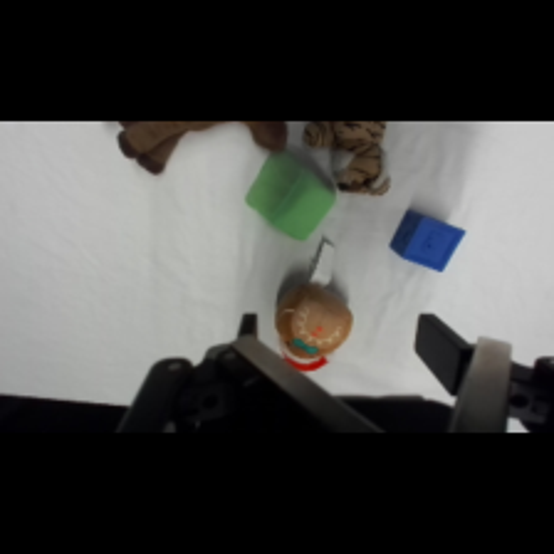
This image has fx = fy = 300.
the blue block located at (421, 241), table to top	5.4 cm.
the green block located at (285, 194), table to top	4.5 cm.
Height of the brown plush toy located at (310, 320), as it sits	8.1 cm.
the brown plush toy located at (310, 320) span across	9.1 cm.
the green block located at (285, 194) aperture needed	9.3 cm.
